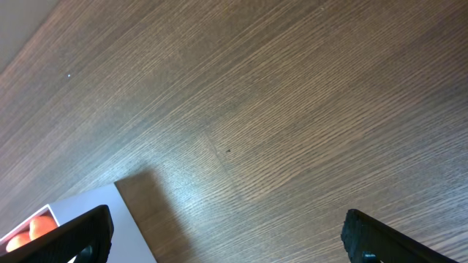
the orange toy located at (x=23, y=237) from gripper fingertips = 0.323 m
